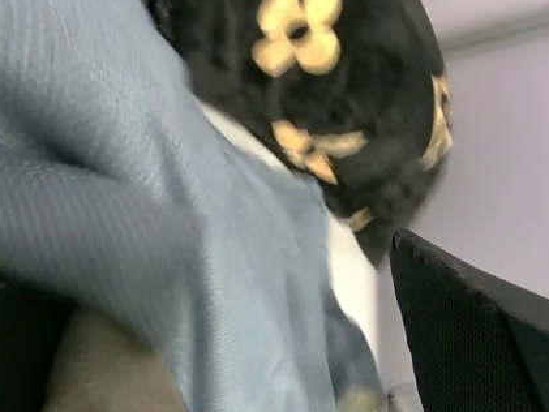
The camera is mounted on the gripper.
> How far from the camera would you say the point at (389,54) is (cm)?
roughly 55.0 cm
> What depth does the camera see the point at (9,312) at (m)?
roughly 0.097 m
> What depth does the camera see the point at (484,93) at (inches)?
roughly 38.8 in
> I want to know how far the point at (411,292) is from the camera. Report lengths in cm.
roughly 13.3 cm
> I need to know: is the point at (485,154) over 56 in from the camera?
no
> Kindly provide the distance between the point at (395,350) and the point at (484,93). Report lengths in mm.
roughly 506 mm
